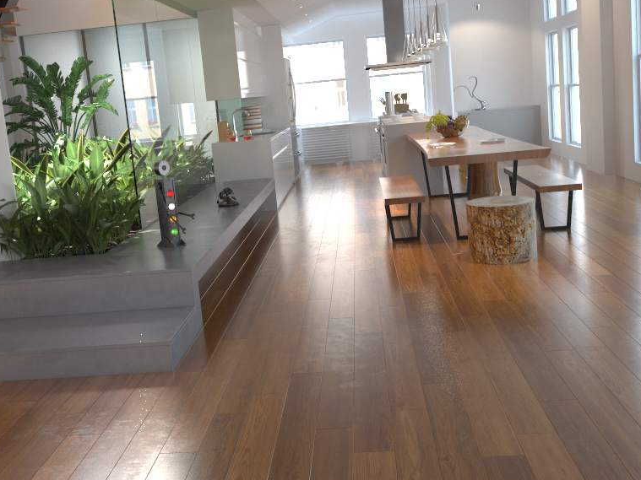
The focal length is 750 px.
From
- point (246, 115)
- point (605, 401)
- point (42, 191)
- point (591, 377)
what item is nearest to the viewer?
point (605, 401)

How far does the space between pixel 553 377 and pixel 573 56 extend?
834cm

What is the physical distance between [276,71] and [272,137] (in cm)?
242

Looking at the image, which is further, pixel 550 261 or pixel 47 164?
pixel 47 164

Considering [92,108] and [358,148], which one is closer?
[92,108]

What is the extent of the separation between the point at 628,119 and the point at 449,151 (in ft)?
10.9

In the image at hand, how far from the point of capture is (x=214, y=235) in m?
5.05

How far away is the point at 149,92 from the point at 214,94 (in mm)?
2255

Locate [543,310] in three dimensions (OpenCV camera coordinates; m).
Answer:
(1.19, 0.38, 4.08)

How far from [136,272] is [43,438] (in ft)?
4.32

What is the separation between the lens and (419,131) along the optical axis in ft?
27.6

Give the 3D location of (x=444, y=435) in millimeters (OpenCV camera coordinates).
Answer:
(446, 704, 2751)

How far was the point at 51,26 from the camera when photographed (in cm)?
872

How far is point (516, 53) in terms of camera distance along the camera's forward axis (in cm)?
1236

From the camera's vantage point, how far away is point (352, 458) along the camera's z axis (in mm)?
2637

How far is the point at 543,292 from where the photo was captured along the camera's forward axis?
441 cm

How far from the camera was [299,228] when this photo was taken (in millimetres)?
7168

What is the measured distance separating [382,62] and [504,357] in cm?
1036

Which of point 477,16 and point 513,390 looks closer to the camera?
point 513,390

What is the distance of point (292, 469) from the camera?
8.51ft

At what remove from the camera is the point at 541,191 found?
586 cm

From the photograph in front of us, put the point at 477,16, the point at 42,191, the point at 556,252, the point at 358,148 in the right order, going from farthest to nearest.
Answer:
the point at 358,148, the point at 477,16, the point at 556,252, the point at 42,191

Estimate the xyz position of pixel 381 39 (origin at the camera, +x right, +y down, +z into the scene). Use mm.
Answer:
(1066, -3530, 13076)
